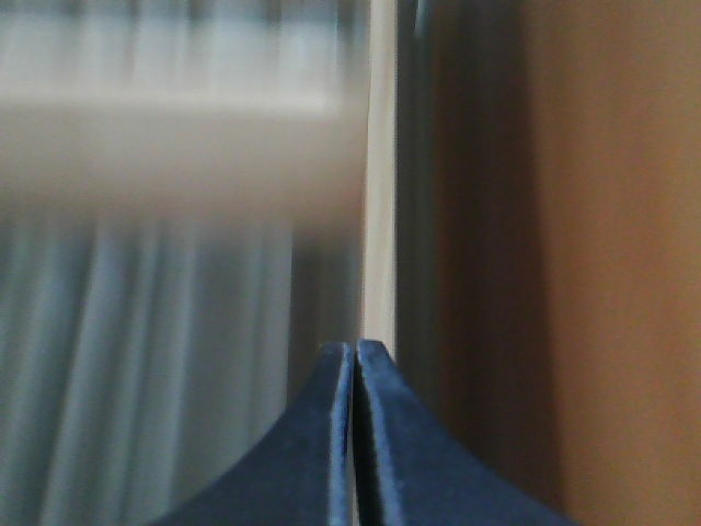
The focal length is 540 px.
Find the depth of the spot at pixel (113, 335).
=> ~27.8 in
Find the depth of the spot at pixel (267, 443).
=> ~3.1 in
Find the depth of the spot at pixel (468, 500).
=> ~2.6 in
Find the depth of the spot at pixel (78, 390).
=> ~26.7 in
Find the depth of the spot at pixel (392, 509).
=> ~2.5 in
